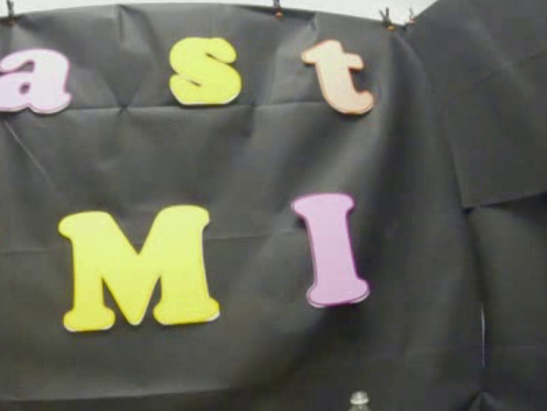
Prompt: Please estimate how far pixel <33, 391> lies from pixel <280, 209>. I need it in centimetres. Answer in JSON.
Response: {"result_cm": 75.0}

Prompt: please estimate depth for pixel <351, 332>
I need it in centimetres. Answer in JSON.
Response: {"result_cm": 103.1}

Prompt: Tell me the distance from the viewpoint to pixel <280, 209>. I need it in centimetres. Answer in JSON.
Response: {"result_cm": 109.8}

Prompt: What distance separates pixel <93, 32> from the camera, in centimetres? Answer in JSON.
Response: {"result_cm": 117.2}

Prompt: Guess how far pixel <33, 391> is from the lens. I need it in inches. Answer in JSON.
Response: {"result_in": 30.0}

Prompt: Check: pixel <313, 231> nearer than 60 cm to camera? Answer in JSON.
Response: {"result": false}

